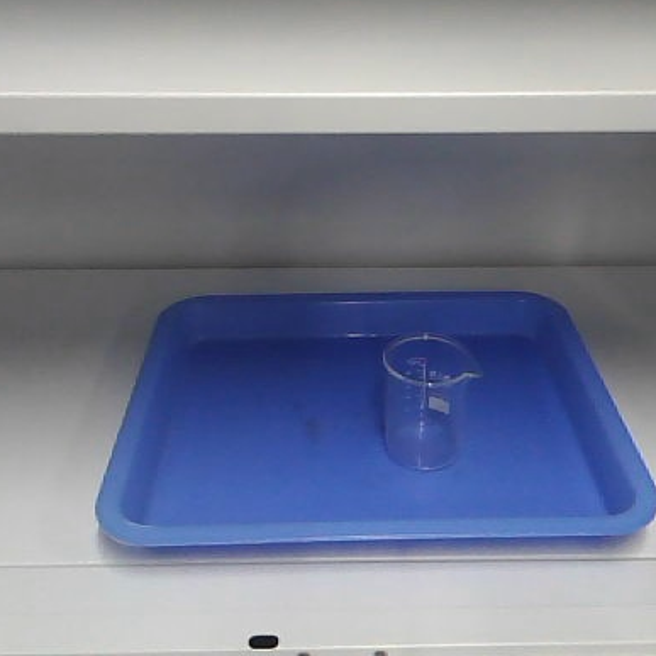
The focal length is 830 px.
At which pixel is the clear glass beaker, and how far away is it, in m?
(421, 421), 0.589 m
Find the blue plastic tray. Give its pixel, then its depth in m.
(244, 422), 0.596 m
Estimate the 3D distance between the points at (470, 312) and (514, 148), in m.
0.175
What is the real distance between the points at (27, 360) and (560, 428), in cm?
42.1
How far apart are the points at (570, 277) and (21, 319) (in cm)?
50.0
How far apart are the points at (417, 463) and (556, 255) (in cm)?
33.0
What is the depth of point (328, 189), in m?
0.790
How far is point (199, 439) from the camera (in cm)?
58.2
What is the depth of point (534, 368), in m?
0.659
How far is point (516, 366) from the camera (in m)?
0.660
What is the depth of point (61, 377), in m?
0.652
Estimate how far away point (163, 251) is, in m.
0.811
